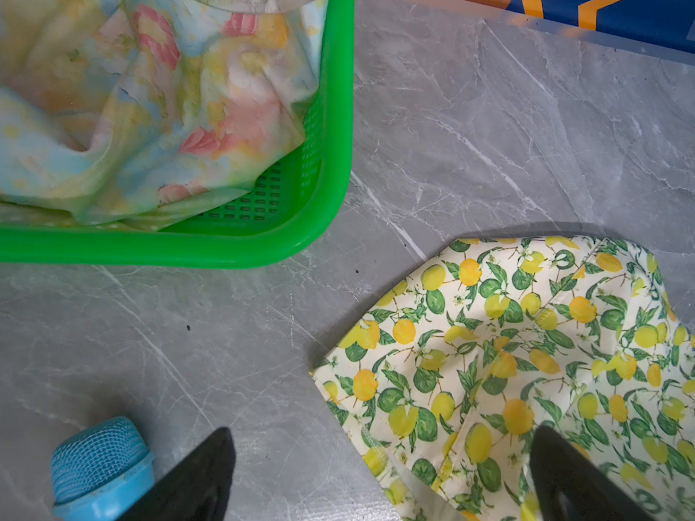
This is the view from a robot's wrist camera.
[request] How far must I push the gripper forward so the fingertips line up with the green perforated basket seen at x=335, y=133? Reply in plain English.
[reply] 14.7cm from the fingertips.
[request] What's the fingertip-to-target distance if the target is the pastel flowered skirt seen at x=114, y=109? Reply in plain English.
[reply] 23.0cm away.
[request] how far up or down should you move the gripper, in its own frame, to line up on the green perforated basket seen at x=335, y=133? Reply in plain English.
[reply] Should be 6.7cm up.
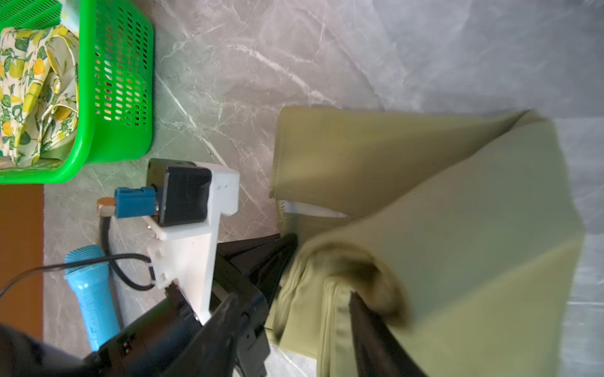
[request] How far must I push the gripper forward so the fingertips line up with the light-blue microphone toy seen at x=90, y=294? Reply in plain English.
[reply] 14.1cm from the fingertips.
